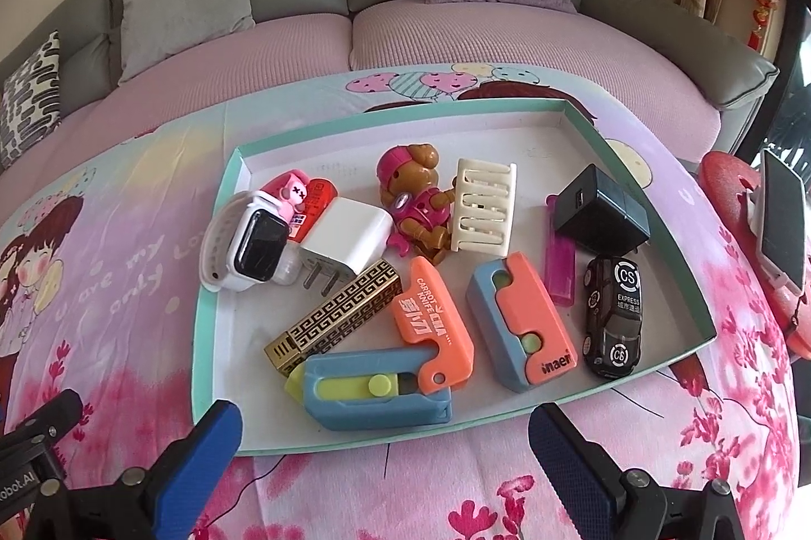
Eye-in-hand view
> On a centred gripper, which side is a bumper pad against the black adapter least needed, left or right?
left
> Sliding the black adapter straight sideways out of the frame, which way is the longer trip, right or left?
left
